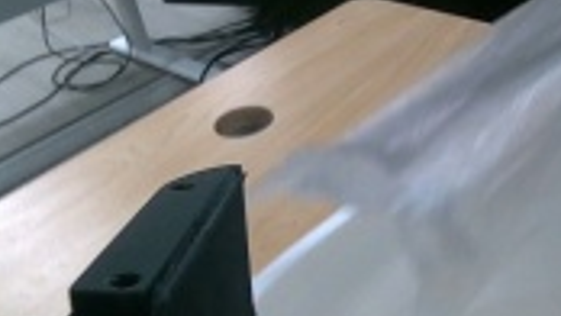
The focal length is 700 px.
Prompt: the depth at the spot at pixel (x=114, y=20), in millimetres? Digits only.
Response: 2447

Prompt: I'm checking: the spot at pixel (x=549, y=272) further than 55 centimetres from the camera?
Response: no

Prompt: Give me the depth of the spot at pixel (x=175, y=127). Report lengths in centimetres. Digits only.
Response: 61.3

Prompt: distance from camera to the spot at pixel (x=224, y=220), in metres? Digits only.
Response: 0.100

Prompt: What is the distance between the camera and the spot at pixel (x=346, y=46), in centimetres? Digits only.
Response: 68.4

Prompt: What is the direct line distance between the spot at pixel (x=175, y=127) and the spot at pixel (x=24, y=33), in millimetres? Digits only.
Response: 2151

